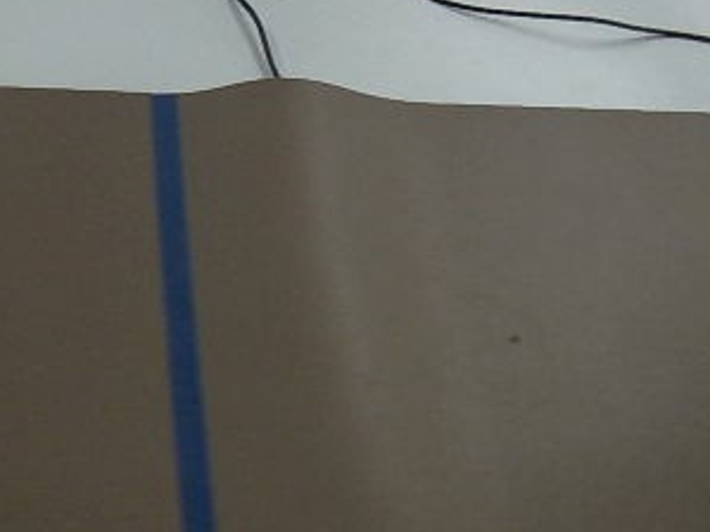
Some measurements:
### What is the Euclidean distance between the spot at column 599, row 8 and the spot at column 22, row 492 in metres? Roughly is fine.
0.48 metres

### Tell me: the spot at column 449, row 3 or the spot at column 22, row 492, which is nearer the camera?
The spot at column 22, row 492

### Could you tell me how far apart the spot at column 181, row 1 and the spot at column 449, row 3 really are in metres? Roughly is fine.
0.16 metres

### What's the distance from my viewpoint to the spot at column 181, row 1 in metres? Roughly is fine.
0.62 metres

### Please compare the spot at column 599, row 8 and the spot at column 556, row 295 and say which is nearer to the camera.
The spot at column 556, row 295

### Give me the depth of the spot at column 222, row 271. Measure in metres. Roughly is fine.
0.41 metres

